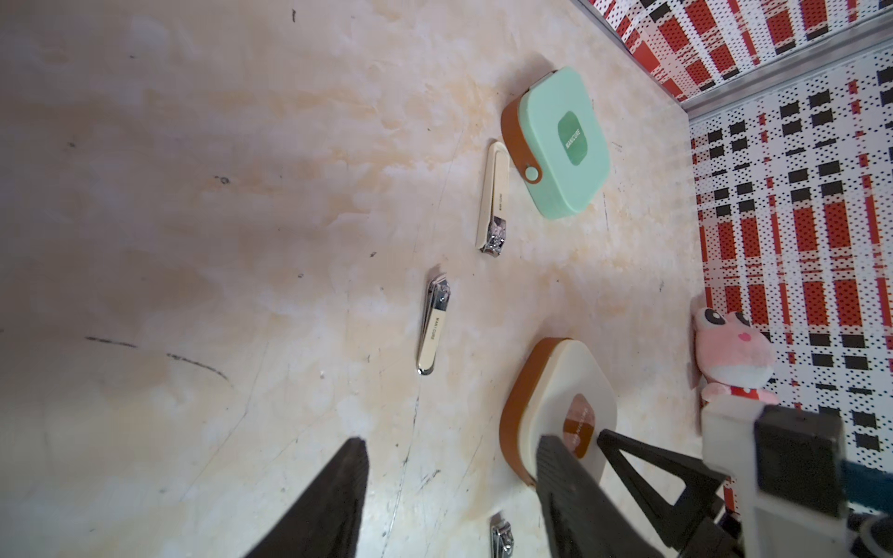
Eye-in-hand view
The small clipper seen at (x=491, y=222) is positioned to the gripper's right.
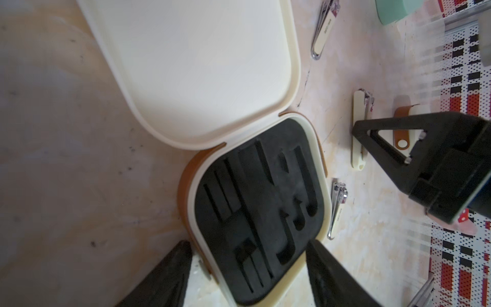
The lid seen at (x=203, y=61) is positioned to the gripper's left.
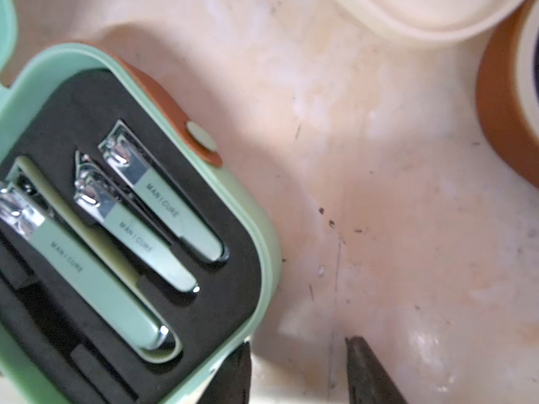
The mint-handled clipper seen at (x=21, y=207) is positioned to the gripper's left.
